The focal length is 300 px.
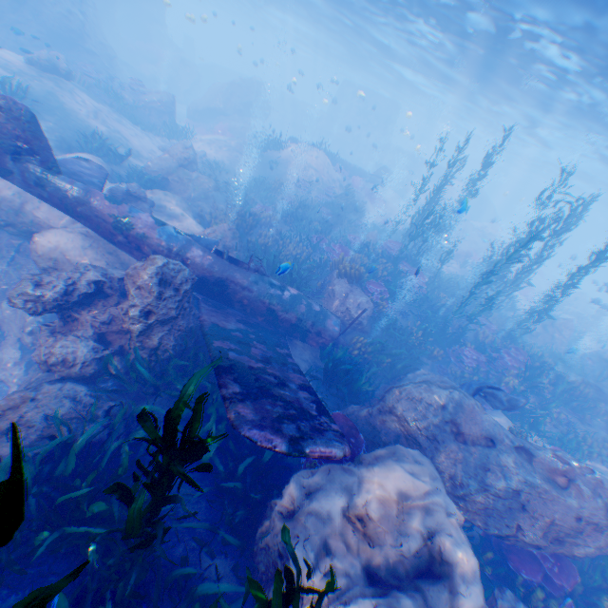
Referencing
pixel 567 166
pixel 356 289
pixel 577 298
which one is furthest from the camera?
pixel 567 166

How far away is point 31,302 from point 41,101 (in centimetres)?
1284

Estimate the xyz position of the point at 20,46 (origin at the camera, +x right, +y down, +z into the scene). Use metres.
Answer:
(-16.99, -15.46, 18.22)

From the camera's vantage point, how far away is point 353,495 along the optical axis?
16.9 feet

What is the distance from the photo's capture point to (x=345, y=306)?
11.8 m

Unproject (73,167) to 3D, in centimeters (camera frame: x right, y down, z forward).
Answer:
(-664, -393, 877)

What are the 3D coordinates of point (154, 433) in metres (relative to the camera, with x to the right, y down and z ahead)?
(-1.04, 0.90, 2.11)

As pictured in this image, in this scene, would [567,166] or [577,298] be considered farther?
[567,166]

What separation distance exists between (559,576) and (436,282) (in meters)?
13.6

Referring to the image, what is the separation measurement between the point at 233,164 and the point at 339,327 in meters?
15.8

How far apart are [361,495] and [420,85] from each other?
4243cm

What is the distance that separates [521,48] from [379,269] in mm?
14071

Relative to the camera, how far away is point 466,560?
4.50 meters

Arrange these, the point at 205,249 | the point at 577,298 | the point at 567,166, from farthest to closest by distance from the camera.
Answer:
1. the point at 567,166
2. the point at 577,298
3. the point at 205,249

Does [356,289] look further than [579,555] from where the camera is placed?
Yes

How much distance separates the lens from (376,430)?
24.7 ft

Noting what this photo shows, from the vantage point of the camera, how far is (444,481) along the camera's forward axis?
6867 millimetres

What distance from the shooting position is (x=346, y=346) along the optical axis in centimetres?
1036

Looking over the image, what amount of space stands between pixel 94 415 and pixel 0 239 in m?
9.57

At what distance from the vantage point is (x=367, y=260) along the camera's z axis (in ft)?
50.5

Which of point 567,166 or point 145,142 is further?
point 567,166

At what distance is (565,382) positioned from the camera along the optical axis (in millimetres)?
13078

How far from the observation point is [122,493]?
2469 millimetres
